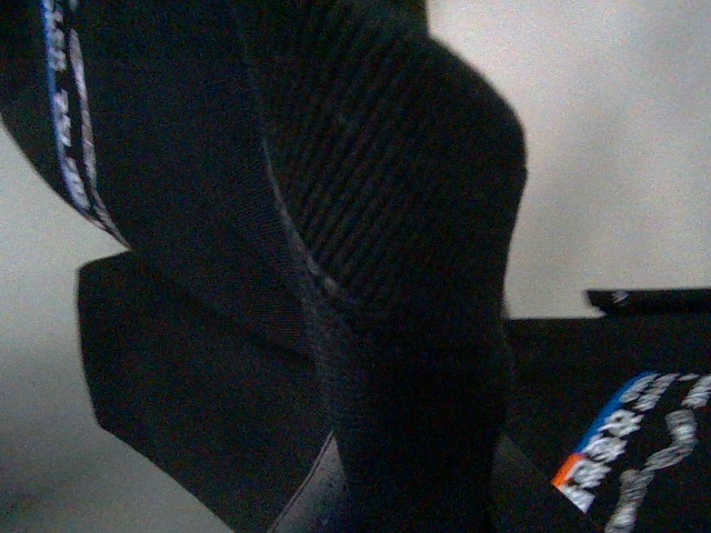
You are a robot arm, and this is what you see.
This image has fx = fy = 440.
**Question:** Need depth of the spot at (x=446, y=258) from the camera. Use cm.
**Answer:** 5.0 centimeters, roughly.

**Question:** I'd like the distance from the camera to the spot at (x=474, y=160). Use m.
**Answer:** It's about 0.048 meters away.

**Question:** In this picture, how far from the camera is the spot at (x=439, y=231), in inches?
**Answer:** Looks like 1.9 inches.

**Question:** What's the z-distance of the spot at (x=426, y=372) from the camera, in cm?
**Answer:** 5.9 centimeters or so.

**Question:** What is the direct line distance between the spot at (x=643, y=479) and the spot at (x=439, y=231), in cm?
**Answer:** The distance is about 43.8 centimeters.

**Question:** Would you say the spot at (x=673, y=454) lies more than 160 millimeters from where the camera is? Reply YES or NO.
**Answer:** YES

